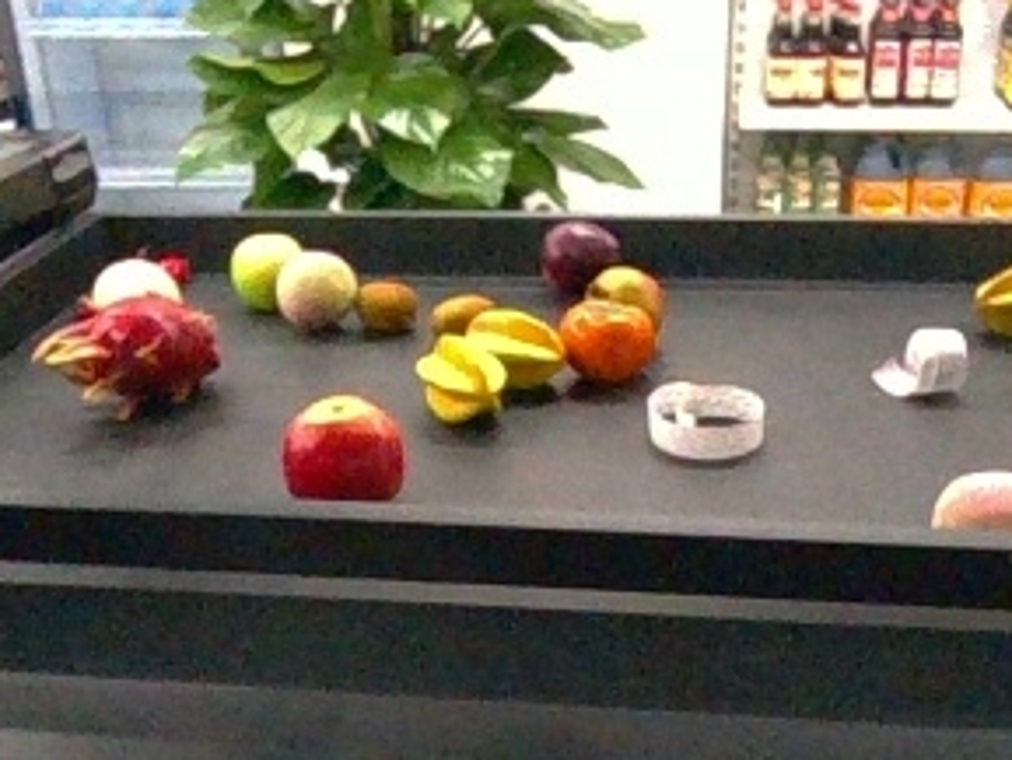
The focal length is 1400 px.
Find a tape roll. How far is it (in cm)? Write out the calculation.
Location: (705, 418)
Edge pixels: (646, 423), (765, 423)
Span in pixels = 765 - 646 = 119 px
Real span ≈ 9.8 cm
Depth = focal length × real span / span in pixels = 1400 × 9.8 / 119 = 115.3 cm
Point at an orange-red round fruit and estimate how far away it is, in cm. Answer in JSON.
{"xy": [611, 344], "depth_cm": 126.2}
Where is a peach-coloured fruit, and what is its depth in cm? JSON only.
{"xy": [996, 506], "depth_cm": 96.3}
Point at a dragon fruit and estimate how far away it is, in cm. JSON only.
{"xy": [141, 358], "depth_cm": 119.7}
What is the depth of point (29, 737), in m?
0.833
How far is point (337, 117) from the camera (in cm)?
215.2
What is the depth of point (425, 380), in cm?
120.7
